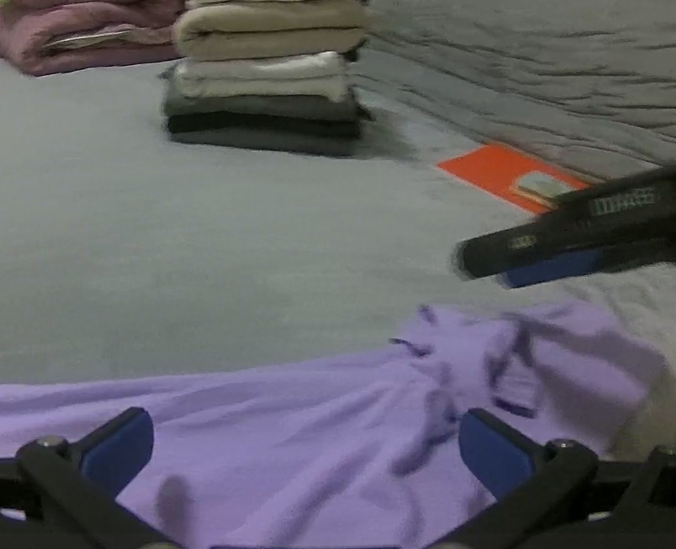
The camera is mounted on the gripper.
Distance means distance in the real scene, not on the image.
Tell me the distance between the point at [192, 468] and the point at [200, 484]. Spell it out.
=> seven millimetres
what is distance of the point at [192, 468] to the camera
Spell it out.
=> one hundred sixty-five millimetres
If you stretched a string from the point at [664, 425] straight to the point at [595, 444], how long would it be? Spell it out.
=> eighty-three millimetres
Depth-wise, the point at [200, 484] or the point at [595, 444]: which comes first?
=> the point at [200, 484]
Is the point at [653, 255] farther from the camera than the point at [664, 425], or is it the other way around?
=> the point at [664, 425]
distance camera the point at [306, 528]
Spell it out.
=> one hundred fifty-five millimetres
How long would a straight line from the point at [653, 255] to the point at [306, 528] be? Spell it out.
=> one hundred seventy-four millimetres
Tell me how far into the scene the point at [78, 394] sits, measured from the camera. Spell it out.
=> one hundred seventy-six millimetres
